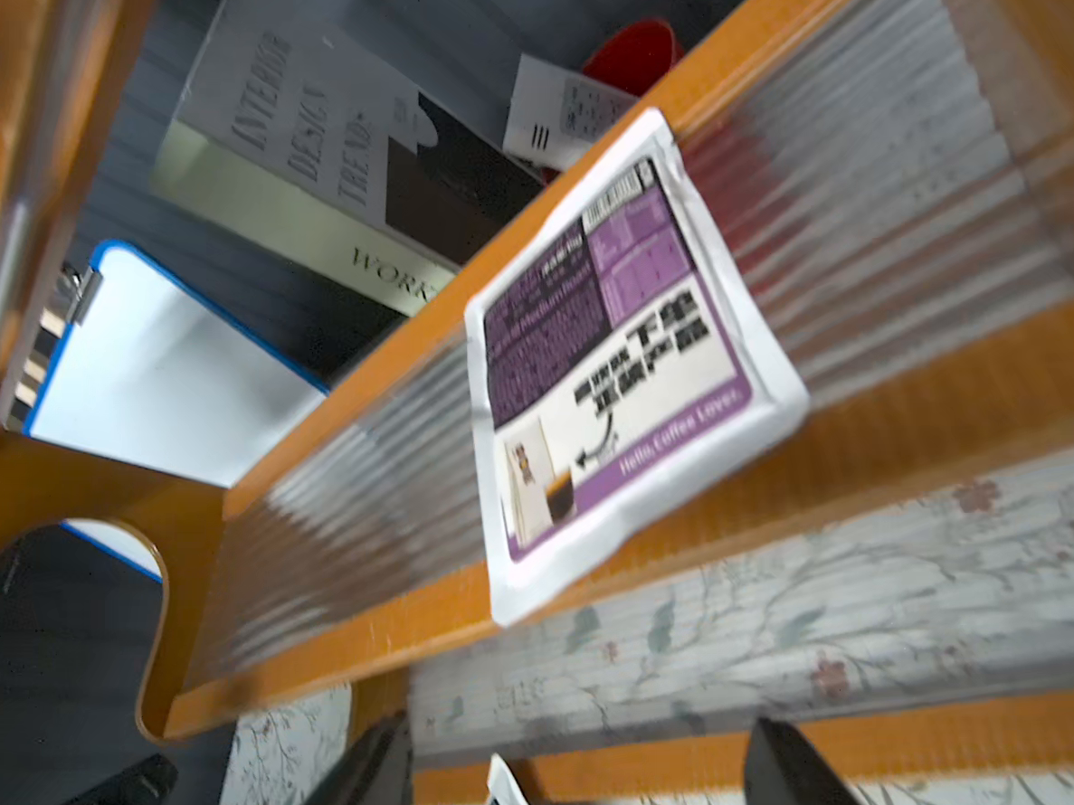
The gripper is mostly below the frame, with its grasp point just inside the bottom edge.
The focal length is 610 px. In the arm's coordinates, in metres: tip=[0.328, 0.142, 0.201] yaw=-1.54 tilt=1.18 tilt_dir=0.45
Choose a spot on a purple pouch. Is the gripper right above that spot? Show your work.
Purple pouch: at (617, 365)
Going straight down, the gripper lands at: (958, 784)
Offset right in the image ≈ -0.015 m
Offset up in the image ≈ 0.090 m
Image right, in the arm's axes = (cos(yaw), sin(yaw)) = (cos(-1.54), sin(-1.54)) = (0.031, -1.000)
Image up, in the arm's axes = (-sin(yaw), cos(yaw)) = (1.000, 0.031)
Move = offset right × image right + offset up × image up = -0.015 × (0.031, -1.000) + 0.090 × (1.000, 0.031) = (0.090, 0.018) m
Target = tip + move = (0.328, 0.142) + (0.090, 0.018) = (0.418, 0.160) m
Distance to move = √(0.090² + 0.018²) = 0.092 m
Lined up (within 0.02 m)? 0.092 ≥ 0.02, so no
